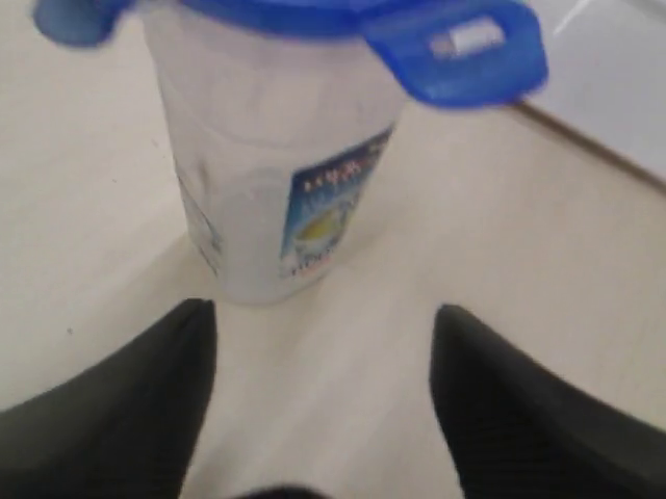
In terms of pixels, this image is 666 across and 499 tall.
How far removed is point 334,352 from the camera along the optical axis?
237 mm

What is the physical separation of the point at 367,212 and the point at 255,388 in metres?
0.109

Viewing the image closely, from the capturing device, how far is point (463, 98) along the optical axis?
10.4 centimetres

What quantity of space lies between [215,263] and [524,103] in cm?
23.1

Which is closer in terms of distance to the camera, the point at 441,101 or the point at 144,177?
the point at 441,101

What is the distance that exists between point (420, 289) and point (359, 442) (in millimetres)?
80

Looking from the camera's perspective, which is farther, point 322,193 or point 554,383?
point 322,193

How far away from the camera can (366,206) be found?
28.1 cm

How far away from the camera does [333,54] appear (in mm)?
109

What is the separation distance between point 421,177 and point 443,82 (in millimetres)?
195

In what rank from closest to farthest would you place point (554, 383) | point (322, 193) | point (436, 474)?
point (554, 383) < point (322, 193) < point (436, 474)

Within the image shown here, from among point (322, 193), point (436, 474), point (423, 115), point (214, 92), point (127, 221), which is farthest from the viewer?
point (423, 115)

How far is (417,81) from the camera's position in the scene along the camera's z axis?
0.103 m

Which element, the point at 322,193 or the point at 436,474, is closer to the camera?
the point at 322,193

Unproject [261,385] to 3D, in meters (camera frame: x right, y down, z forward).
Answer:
(-0.030, 0.070, 0.225)

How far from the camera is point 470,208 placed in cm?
28.9

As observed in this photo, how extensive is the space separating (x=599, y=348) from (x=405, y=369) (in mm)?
101

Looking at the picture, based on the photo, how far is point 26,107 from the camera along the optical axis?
288mm

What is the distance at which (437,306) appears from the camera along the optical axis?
256 mm

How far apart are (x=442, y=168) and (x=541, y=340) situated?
0.356 feet

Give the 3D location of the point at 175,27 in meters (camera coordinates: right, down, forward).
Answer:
(-0.033, -0.042, 0.109)

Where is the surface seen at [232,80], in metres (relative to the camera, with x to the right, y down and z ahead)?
(-0.022, -0.033, 0.115)

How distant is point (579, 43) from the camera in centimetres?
36.8
